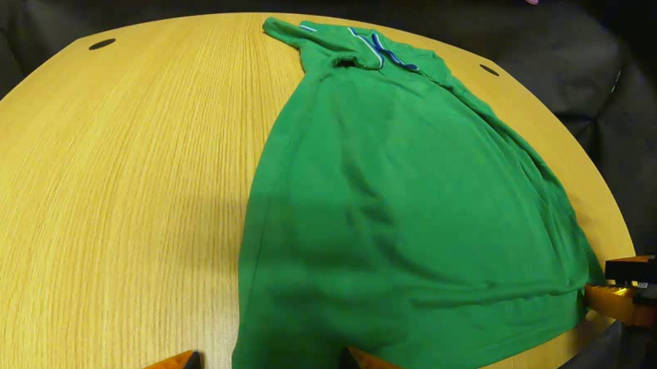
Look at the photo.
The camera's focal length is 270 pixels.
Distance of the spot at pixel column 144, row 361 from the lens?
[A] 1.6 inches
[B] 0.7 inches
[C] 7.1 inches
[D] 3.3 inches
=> D
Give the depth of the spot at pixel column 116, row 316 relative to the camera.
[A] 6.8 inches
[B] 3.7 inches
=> B
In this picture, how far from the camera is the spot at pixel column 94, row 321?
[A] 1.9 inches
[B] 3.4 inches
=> B
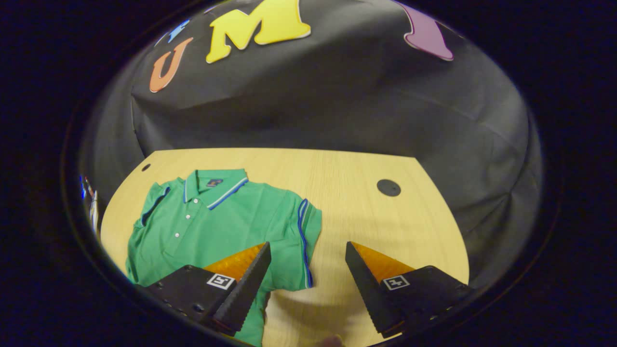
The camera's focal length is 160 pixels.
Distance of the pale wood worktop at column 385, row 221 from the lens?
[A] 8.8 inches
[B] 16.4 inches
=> A
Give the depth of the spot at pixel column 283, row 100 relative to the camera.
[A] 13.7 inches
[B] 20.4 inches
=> A
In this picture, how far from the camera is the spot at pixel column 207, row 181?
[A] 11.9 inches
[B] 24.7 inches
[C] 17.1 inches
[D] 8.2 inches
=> A
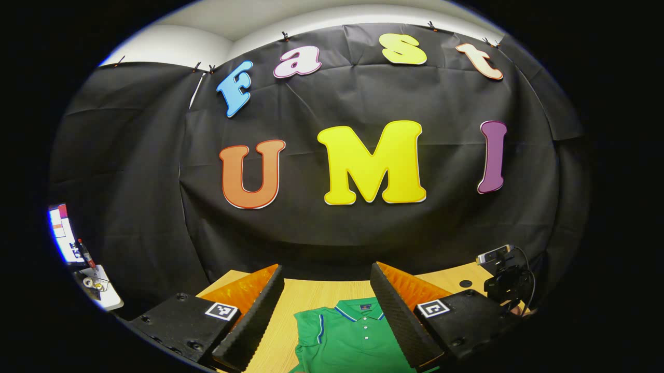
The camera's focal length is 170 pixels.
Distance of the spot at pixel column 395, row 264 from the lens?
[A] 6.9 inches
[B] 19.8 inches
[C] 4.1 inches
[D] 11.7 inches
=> B
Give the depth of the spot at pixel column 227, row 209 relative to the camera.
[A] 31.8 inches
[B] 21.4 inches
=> B
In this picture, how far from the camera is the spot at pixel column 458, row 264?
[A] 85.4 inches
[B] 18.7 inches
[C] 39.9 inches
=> B
